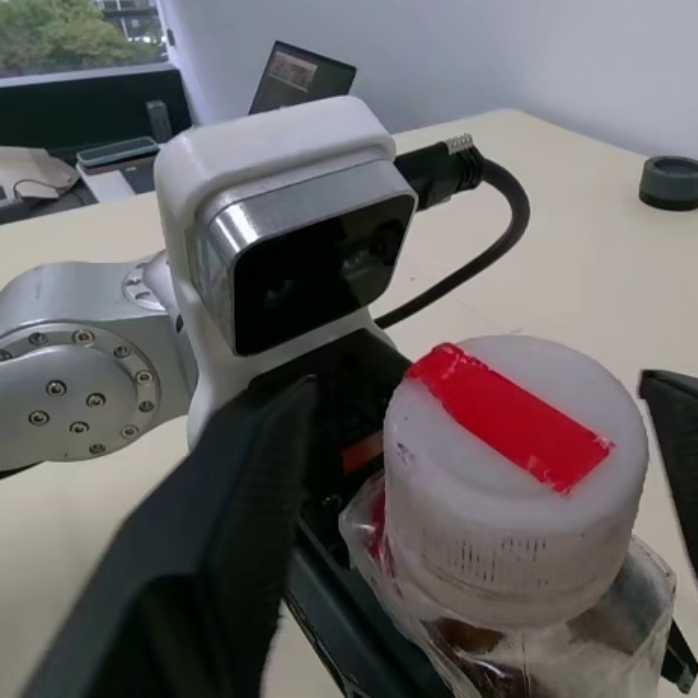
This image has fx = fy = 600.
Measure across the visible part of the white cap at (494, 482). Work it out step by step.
Actual size ≈ 4.1 cm
Edges: (385, 484), (642, 480)
Size in pixels = √((642 − 385)² + (484 − 480)²) = 257 px
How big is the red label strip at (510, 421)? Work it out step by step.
Actual size ≈ 3.6 cm
Edges: (416, 362), (590, 471)
Size in pixels = √((590 − 416)² + (471 − 362)²) = 205 px
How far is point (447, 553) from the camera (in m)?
0.09
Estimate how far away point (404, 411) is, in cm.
10.1
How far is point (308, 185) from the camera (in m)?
0.11
